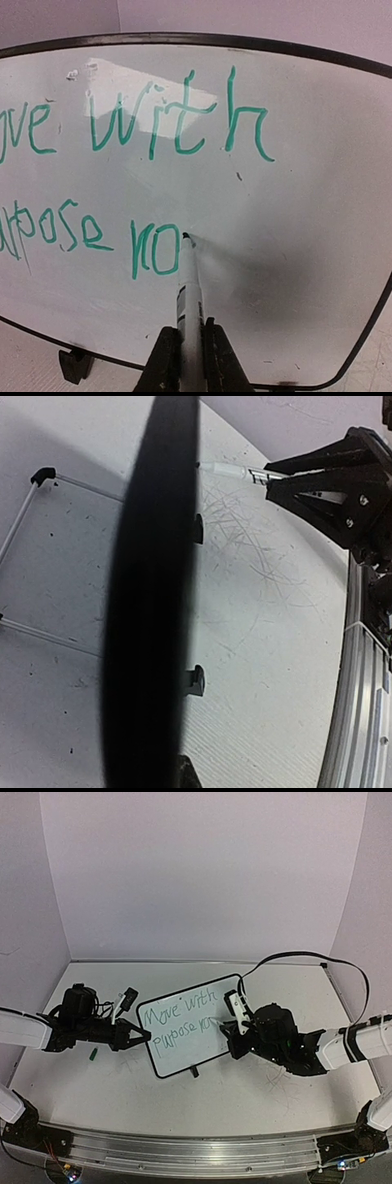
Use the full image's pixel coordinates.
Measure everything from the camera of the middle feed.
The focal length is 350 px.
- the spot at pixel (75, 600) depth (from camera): 24.9 cm
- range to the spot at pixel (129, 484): 35.7 cm
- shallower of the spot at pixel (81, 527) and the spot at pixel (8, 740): the spot at pixel (8, 740)
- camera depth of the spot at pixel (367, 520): 21.4 cm
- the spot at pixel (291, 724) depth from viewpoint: 31.6 cm
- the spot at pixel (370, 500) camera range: 20.2 cm
